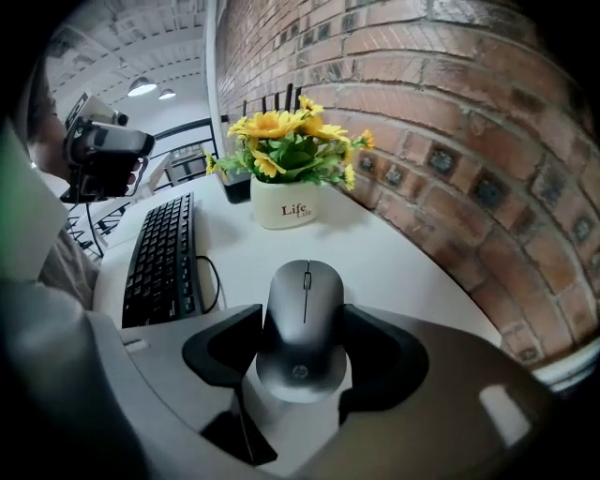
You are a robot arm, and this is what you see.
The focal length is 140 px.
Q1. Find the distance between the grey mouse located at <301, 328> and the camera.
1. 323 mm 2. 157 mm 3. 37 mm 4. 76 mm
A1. 4

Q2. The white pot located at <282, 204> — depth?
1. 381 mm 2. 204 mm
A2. 2

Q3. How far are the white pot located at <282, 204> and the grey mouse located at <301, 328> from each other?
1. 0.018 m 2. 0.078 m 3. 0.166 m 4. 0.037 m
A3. 3

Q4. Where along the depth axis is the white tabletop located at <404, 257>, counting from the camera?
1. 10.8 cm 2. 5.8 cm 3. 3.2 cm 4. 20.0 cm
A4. 4

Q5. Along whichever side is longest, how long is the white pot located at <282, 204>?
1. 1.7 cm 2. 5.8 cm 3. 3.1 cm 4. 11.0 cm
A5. 4

